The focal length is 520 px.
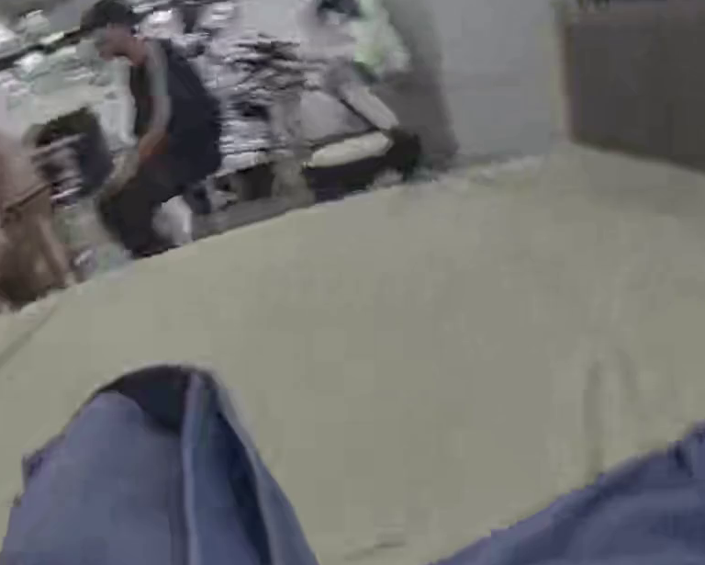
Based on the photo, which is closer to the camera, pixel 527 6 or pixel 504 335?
pixel 504 335

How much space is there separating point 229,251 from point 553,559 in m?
0.719

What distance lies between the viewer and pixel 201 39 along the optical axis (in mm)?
3446

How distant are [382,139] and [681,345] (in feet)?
9.227

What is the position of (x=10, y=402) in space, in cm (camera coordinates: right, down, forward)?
(-37.8, 12.2, 48.3)

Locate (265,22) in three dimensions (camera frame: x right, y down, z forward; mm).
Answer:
(-840, -2938, 5432)

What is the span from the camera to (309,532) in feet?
0.889

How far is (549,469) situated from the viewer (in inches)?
11.45

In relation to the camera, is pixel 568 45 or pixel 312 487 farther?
pixel 568 45

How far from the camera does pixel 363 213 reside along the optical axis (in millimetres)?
902

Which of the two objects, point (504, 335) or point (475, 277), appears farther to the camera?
point (475, 277)

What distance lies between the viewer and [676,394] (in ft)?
1.107

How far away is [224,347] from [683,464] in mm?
413

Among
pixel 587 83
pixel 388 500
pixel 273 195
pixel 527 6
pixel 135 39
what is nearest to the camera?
pixel 388 500

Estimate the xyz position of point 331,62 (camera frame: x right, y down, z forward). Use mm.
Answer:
(-79, -1259, 2871)

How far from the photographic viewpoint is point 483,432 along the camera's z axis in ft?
1.094

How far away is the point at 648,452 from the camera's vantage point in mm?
288

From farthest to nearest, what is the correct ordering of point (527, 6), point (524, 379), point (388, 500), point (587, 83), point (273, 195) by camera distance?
point (273, 195) → point (527, 6) → point (587, 83) → point (524, 379) → point (388, 500)

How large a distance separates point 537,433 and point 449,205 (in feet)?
1.966

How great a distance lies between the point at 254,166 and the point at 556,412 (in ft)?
11.761

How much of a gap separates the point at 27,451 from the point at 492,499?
39.1 cm

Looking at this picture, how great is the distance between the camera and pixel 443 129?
337.6 cm

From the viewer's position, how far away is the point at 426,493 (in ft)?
0.946
